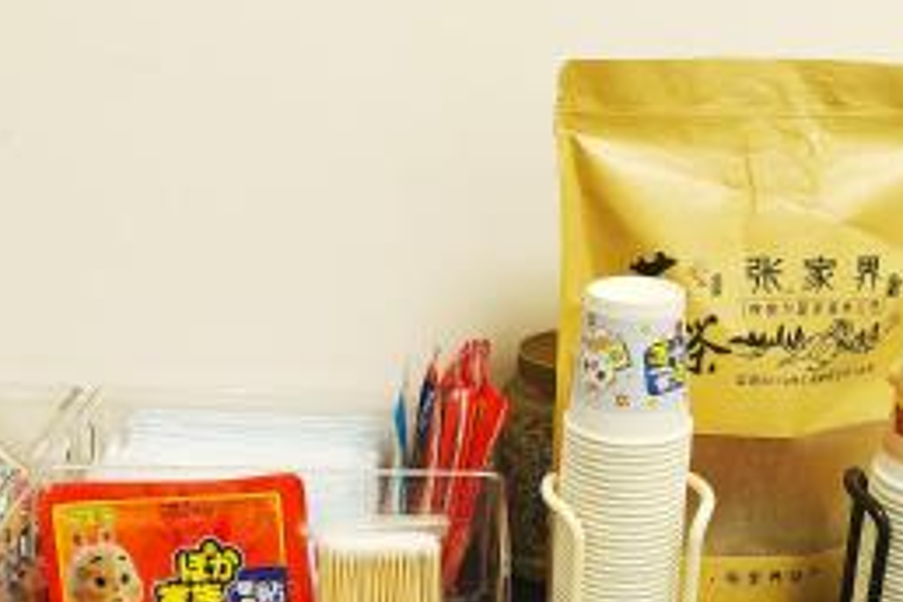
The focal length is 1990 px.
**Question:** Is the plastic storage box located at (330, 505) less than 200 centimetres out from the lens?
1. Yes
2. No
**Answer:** 1

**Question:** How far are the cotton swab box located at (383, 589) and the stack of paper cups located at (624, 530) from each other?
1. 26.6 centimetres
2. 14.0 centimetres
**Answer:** 2

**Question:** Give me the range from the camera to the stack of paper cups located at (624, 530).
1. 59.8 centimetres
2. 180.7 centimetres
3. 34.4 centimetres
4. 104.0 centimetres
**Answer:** 4

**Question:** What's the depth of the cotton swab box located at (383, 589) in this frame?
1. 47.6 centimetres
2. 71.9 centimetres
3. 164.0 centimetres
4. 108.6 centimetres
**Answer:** 4

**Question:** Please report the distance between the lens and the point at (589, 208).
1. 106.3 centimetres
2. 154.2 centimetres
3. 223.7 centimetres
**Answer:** 1

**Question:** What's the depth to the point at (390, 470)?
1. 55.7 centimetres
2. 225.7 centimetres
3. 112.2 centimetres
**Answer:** 3

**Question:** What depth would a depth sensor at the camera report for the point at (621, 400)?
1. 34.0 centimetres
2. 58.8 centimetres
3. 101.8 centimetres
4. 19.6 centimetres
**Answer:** 3

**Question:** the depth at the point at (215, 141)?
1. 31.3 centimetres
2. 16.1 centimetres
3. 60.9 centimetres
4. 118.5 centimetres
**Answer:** 4

